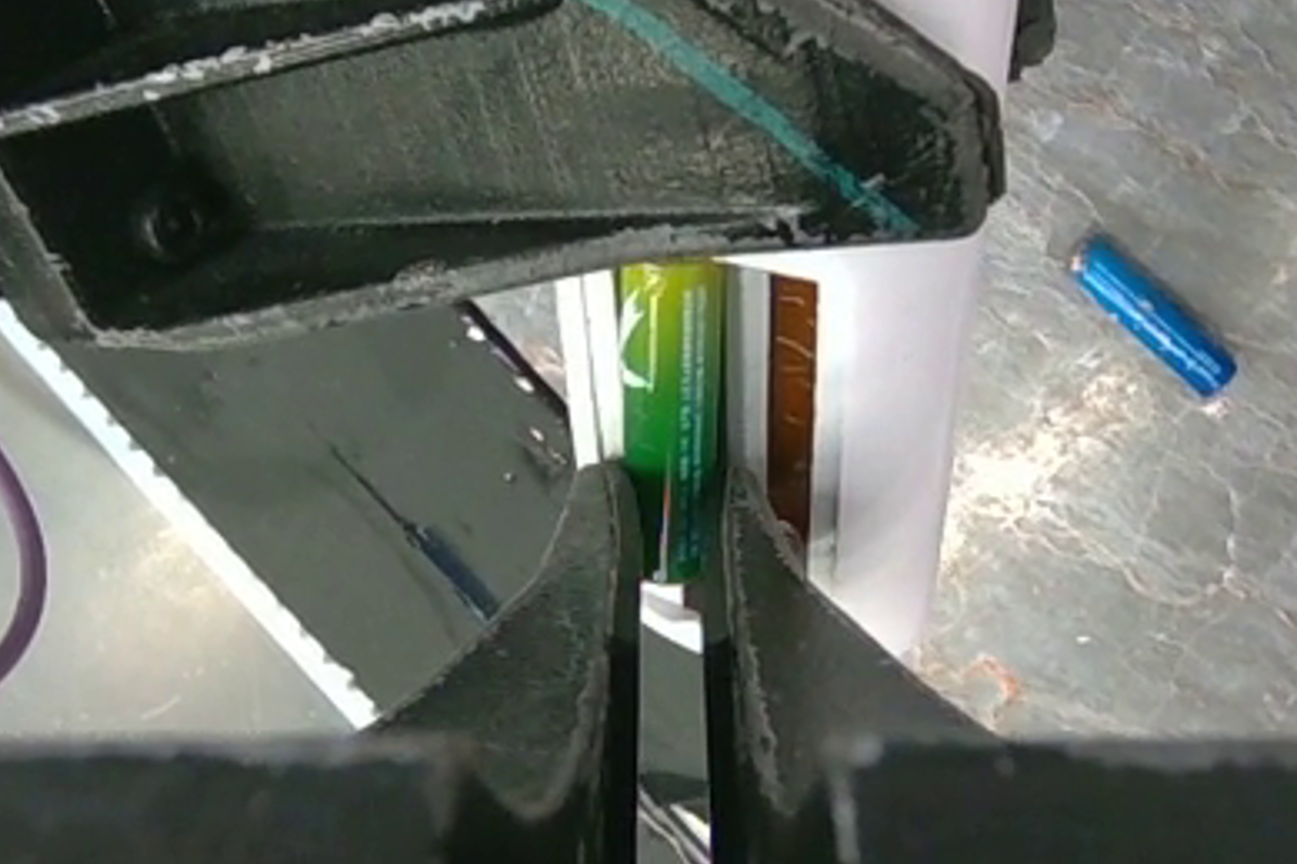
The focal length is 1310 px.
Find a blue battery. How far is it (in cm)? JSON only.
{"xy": [1115, 281], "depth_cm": 28.4}
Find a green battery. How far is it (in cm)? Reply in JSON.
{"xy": [671, 305], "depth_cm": 13.0}
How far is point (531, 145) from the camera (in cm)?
10.9
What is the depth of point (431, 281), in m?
0.11
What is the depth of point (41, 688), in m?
0.44
